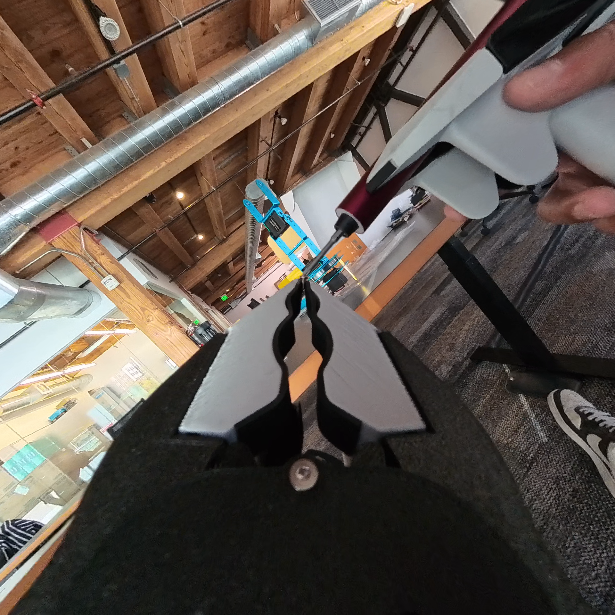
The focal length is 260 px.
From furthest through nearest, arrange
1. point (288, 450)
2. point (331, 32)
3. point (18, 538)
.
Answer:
point (331, 32) → point (18, 538) → point (288, 450)

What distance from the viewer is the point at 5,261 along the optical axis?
8.226ft

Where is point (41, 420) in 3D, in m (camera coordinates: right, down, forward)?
(-3.917, 1.667, 3.799)

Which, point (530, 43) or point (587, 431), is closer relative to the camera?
point (530, 43)

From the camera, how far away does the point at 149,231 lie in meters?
4.959

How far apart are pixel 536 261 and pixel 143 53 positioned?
149.40 inches

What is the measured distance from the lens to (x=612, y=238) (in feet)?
3.968

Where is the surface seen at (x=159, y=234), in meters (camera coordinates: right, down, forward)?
(-2.741, -1.357, 4.784)

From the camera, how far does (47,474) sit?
12.222 feet

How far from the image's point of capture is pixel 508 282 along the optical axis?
1.517 m

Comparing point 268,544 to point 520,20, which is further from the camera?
point 520,20

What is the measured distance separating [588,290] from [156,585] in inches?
62.35

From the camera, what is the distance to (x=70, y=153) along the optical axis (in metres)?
2.712

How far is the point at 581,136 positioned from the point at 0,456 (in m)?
6.069

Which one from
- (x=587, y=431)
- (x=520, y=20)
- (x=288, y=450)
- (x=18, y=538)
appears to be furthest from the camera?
(x=18, y=538)

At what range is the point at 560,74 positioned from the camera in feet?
0.336

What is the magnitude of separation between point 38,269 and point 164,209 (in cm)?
244.5

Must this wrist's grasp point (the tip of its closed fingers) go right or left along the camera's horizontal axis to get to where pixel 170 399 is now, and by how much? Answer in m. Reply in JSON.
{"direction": "left", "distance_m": 0.038}

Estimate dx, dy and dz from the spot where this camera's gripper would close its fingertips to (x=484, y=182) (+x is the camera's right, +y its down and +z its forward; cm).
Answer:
(10.5, -6.0, 0.1)

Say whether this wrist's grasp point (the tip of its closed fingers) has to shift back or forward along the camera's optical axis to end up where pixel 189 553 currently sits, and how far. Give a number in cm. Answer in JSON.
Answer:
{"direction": "back", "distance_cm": 11.1}

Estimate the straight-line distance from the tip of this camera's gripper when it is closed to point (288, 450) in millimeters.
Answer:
122

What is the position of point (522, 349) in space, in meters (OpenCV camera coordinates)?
(0.775, 0.151, 0.932)

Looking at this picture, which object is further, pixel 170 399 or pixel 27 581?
pixel 27 581

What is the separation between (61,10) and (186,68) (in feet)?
3.081

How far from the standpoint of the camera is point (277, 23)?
3.009 metres

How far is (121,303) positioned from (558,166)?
3.312 metres

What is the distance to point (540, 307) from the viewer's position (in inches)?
46.81
